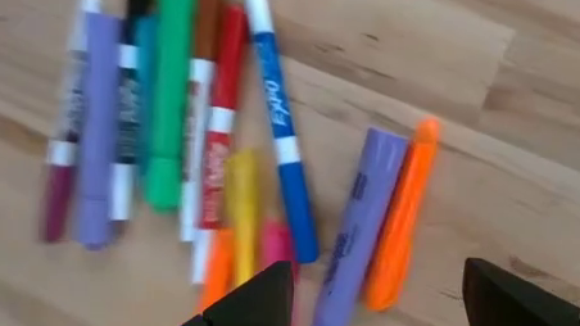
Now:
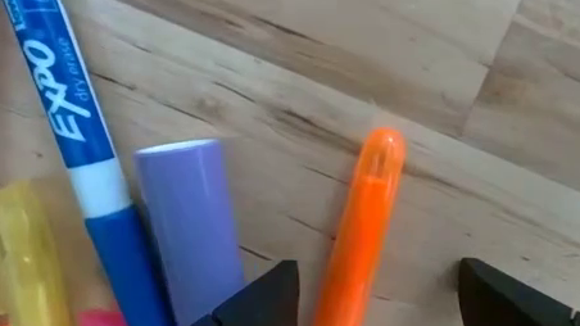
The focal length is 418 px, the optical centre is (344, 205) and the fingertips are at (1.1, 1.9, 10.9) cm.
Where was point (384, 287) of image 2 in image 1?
[432, 216]
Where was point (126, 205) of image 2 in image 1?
[298, 160]
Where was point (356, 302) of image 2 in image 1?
[407, 216]
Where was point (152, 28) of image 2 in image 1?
[316, 75]
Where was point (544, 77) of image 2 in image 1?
[522, 93]
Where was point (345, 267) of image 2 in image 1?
[402, 194]
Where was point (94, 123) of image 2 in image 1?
[289, 118]
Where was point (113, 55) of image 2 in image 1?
[299, 89]
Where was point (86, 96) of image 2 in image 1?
[287, 106]
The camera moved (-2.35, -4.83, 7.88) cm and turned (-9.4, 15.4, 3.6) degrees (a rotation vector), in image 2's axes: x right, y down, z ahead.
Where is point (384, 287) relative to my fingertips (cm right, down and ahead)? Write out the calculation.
In image 1: (432, 216)
Lens distortion: small
With the camera's turn undone = (432, 216) rotated by (9.4, -15.4, -3.6) degrees = (317, 145)
Disparity in y = 145 - 287 = -142 px
Pixels from centre = 145 - 205 = -60 px
Depth = (focal length * move down - pixels from centre * move ahead) / disparity = (418 * (-4.83) - (-60) * 7.88) / (-142) = (-2018.94 - (-472.8)) / (-142) = -1546.14 / (-142) = 10.9 cm
Right of the camera = (x - centre x) * depth / focal length = (384 - 344) * 10.9 / 418 = 1.0 cm
Down from the camera = (y - centre y) * depth / focal length = (287 - 205) * 10.9 / 418 = 2.1 cm
From the fingertips = (right, down, depth) - fingertips = (1.0, 2.1, 10.9) - (1.1, 1.9, 10.9) = (-0.1, 0.2, 0.0) cm
Is that point where the fingertips would close? yes
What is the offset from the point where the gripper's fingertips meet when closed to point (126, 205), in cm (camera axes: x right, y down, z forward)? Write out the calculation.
In image 1: (298, 160)
Lens distortion: small
With the camera's turn undone = (298, 160) rotated by (9.4, -15.4, -3.6) degrees = (169, 90)
Disparity in y = 90 - 205 = -115 px
Pixels from centre = 90 - 205 = -115 px
Depth = (focal length * move down - pixels from centre * move ahead) / disparity = (418 * (-4.83) - (-115) * 7.88) / (-115) = (-2018.94 - (-906.2)) / (-115) = -1112.74 / (-115) = 9.7 cm
Right of the camera = (x - centre x) * depth / focal length = (126 - 344) * 9.7 / 418 = -5.1 cm
Down from the camera = (y - centre y) * depth / focal length = (205 - 205) * 9.7 / 418 = 0.0 cm
From the fingertips = (right, down, depth) - fingertips = (-5.1, 0.0, 9.7) - (1.1, 1.9, 10.9) = (-6.2, -1.9, -1.2) cm
Is that point where the fingertips would close? no
